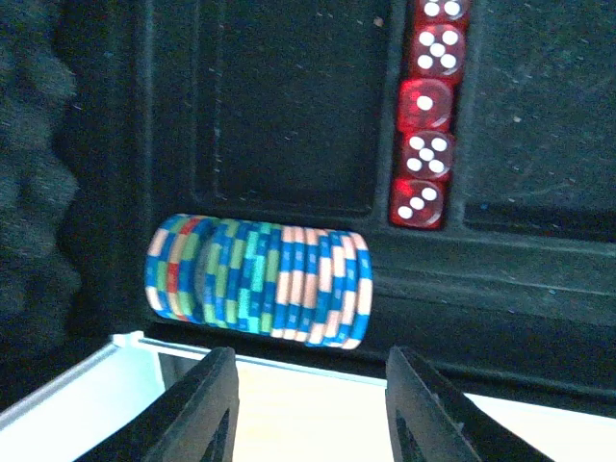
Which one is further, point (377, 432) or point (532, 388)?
point (377, 432)

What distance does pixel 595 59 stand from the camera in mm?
118

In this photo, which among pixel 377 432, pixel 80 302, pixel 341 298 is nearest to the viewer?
pixel 341 298

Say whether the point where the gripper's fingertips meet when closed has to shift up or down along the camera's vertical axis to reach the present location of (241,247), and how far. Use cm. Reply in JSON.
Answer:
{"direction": "up", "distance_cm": 3.0}

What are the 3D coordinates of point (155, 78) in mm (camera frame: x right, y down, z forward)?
(-50, -51, 125)

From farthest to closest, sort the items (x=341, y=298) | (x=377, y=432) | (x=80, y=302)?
(x=377, y=432)
(x=80, y=302)
(x=341, y=298)

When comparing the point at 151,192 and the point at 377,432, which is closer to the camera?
the point at 151,192

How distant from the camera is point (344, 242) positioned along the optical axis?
4.71 inches

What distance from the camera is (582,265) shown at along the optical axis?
12.4 centimetres

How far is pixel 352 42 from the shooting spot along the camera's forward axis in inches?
5.28

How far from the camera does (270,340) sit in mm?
133

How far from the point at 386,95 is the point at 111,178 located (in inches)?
3.81

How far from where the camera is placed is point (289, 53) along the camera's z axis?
0.460 feet

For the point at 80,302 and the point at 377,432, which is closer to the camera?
the point at 80,302

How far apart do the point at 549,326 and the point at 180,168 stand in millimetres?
140

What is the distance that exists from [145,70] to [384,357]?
123 millimetres

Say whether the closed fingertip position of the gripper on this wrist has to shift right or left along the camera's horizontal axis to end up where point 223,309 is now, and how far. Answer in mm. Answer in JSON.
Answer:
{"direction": "left", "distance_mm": 28}

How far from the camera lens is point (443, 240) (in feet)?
0.411

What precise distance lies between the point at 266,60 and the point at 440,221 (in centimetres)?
8.8

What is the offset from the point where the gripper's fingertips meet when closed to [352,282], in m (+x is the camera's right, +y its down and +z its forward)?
(0.013, -0.020, 0.016)

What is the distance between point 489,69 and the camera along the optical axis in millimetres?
126

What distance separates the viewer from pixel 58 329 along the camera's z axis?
0.125m

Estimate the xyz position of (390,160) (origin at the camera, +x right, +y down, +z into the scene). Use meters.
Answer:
(0.028, -0.024, 0.125)

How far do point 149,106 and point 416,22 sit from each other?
9.0 cm

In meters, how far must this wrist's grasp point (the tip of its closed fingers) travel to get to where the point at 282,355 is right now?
0.038

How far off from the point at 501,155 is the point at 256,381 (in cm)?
13.7

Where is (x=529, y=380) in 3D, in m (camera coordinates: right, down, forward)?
(0.070, 0.046, 0.116)
